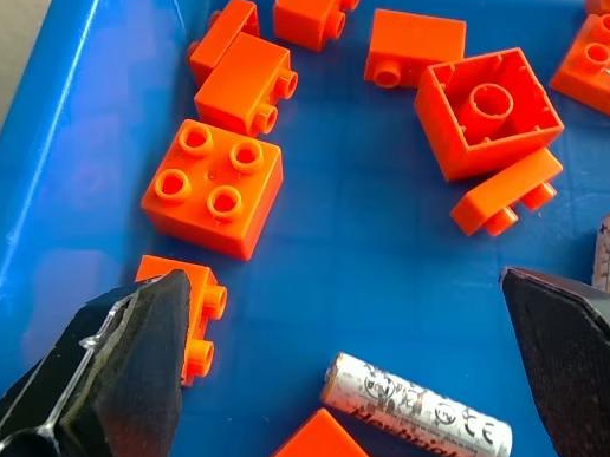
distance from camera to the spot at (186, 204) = 13 cm
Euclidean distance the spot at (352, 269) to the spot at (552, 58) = 11 cm
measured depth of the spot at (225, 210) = 13 cm
